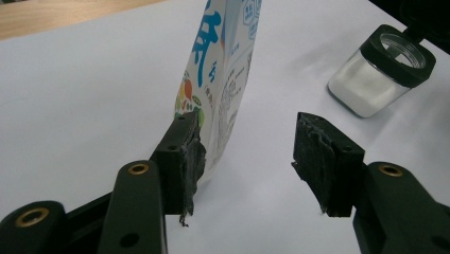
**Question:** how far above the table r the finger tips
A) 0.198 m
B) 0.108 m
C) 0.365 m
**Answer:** B

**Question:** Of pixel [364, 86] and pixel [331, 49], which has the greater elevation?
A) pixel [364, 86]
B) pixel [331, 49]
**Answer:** A

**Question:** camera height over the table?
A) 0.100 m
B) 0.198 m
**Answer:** B

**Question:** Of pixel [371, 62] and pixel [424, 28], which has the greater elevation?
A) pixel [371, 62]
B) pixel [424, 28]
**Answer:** B

